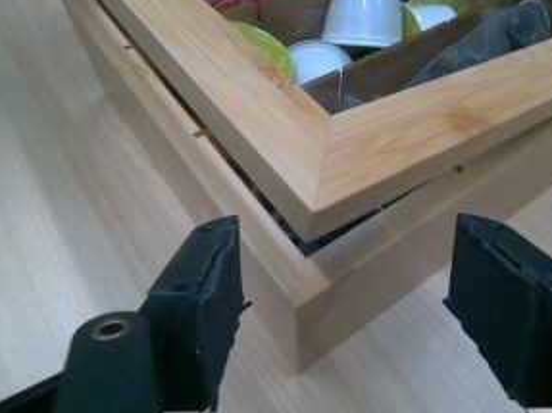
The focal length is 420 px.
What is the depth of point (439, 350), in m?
0.189
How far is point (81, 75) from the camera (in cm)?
29.2
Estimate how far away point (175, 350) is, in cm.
7.0
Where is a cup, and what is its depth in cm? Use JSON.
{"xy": [364, 18], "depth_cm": 21.9}
